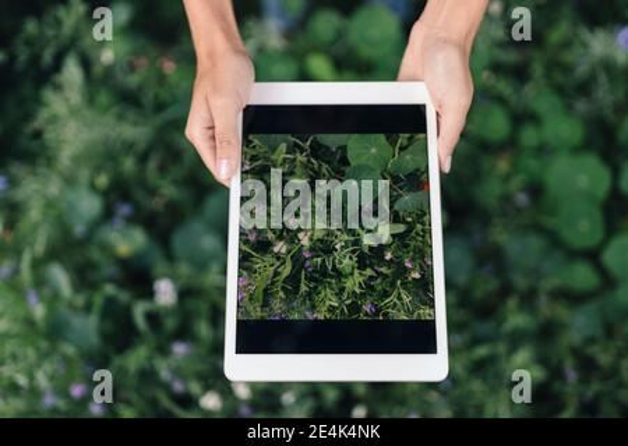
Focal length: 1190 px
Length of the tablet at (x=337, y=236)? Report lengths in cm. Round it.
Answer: 19 cm
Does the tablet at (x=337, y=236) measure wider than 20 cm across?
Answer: Nope
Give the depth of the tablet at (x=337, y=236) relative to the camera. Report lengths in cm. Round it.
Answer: 76 cm
